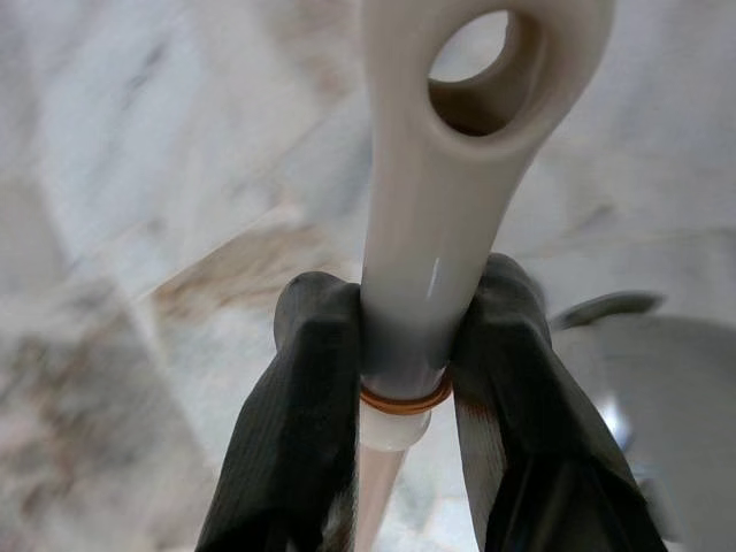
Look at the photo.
Question: Do you think the pale plastic handle located at (x=443, y=220) or pixel (x=29, y=426) is closer to the camera? Answer in a sentence.
Answer: Comparing the pale plastic handle located at (x=443, y=220) with pixel (x=29, y=426), the nearer to the camera is the pale plastic handle located at (x=443, y=220).

Question: What is the distance between pixel (x=87, y=160) and the pale plastic handle located at (x=443, y=220), measured point to point? Answer in a sentence.
Answer: In the real scene, pixel (x=87, y=160) and the pale plastic handle located at (x=443, y=220) are separated by 853 mm, point to point.

Question: Estimate the true distance between pixel (x=445, y=175) and pixel (x=285, y=246). Answer in a sentence.
Answer: The segment joining pixel (x=445, y=175) and pixel (x=285, y=246) has a length of 620 mm.

Question: Say the depth of pixel (x=477, y=200). Answer in a sentence.
Answer: Along the camera's viewing axis, pixel (x=477, y=200) is 65 mm out.

Question: Checking: how far is pixel (x=367, y=278) from my camera right now? Answer in a sentence.
Answer: The range from the camera to pixel (x=367, y=278) is 82 mm.

Question: Determine whether pixel (x=418, y=389) is positioned farther from the camera than pixel (x=445, y=175).
Answer: yes

Question: Find the distance between pixel (x=285, y=246) and the camera. Answer in a sentence.
Answer: The distance from the camera to pixel (x=285, y=246) is 666 mm.

